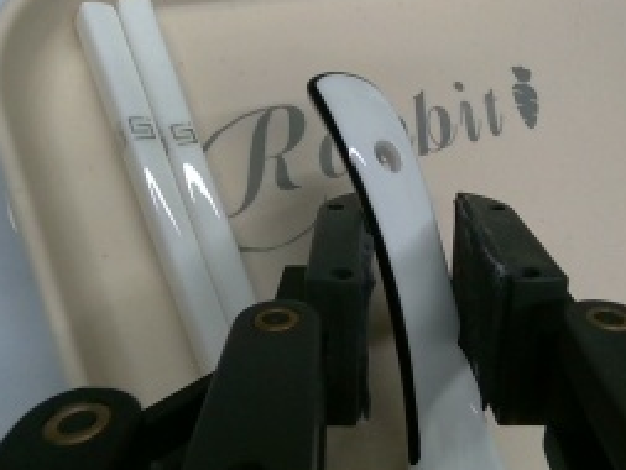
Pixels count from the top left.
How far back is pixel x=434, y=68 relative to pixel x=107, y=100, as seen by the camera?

That's about 28 millimetres.

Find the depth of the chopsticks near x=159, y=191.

106 millimetres or so.

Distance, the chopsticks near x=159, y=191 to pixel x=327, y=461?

approx 60 millimetres

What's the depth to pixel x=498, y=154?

Roughly 136 millimetres.

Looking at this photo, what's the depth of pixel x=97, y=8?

Maybe 115 millimetres.

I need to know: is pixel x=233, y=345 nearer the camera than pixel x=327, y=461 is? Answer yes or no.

yes

